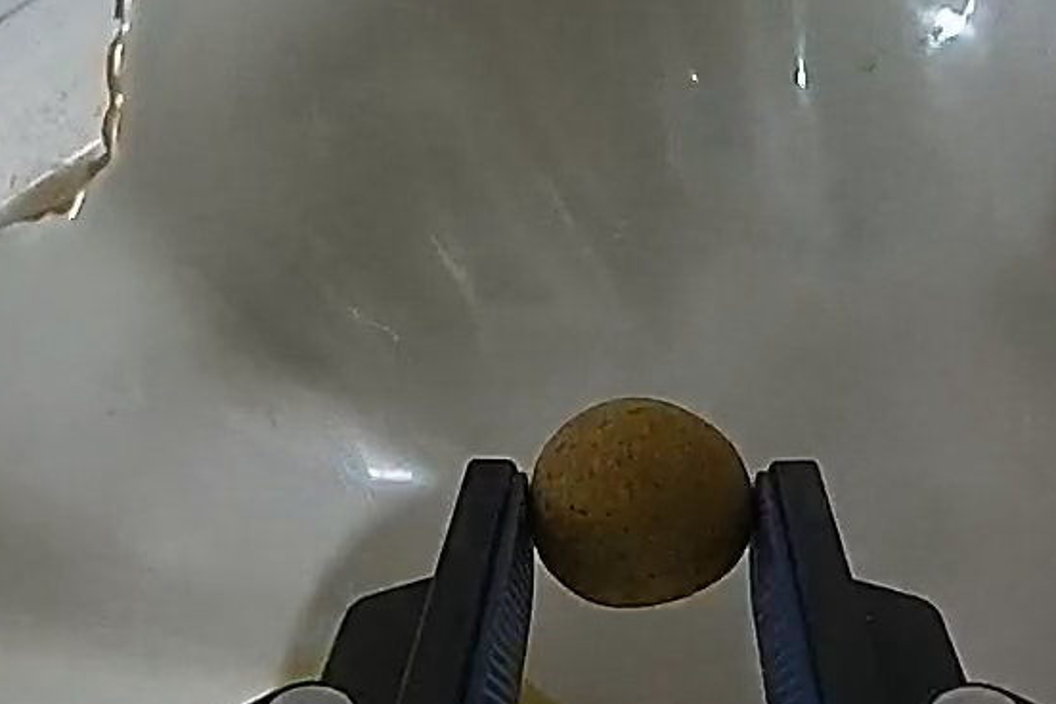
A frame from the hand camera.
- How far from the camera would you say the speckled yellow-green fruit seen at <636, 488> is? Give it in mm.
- 114 millimeters
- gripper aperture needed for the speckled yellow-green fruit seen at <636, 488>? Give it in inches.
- 0.9 inches
